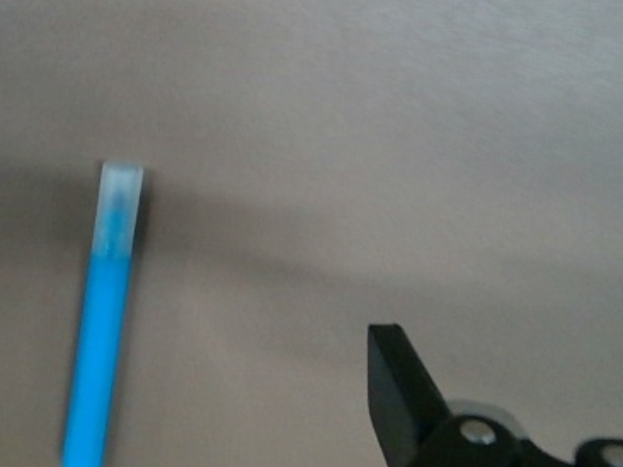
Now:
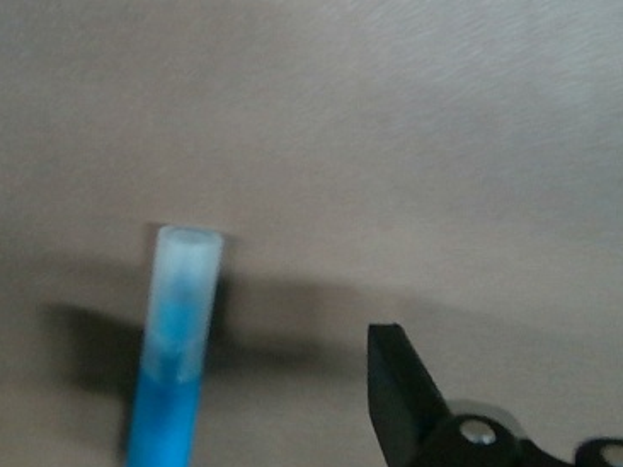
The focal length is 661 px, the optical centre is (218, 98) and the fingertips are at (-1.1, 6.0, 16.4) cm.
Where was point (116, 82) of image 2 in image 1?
[72, 60]
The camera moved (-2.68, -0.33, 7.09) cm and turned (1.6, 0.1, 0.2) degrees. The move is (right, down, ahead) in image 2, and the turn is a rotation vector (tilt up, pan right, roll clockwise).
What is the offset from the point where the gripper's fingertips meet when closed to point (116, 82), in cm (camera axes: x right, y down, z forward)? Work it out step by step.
Same point in image 1: (72, 60)
Lens distortion: small
Corrected for the turn = (72, 60) rotated by (-1.6, -0.1, -0.2) degrees = (71, 79)
Shift in x = 71 - 116 = -45 px
Pixels from centre = 71 - 218 = -147 px
Depth = (focal length * move right - pixels from centre * move ahead) / shift = (661 * (-2.68) - (-147) * 7.09) / (-45) = (-1771.48 - (-1042.23)) / (-45) = -729.25 / (-45) = 16.2 cm
Right of the camera = (x - centre x) * depth / focal length = (116 - 218) * 16.2 / 661 = -2.5 cm
Down from the camera = (y - centre y) * depth / focal length = (82 - 98) * 16.2 / 661 = -0.4 cm
Offset = (right, down, depth) - fingertips = (-2.5, -0.4, 16.2) - (-1.1, 6.0, 16.4) = (-1.4, -6.4, -0.2) cm
Is that point where the fingertips would close? no
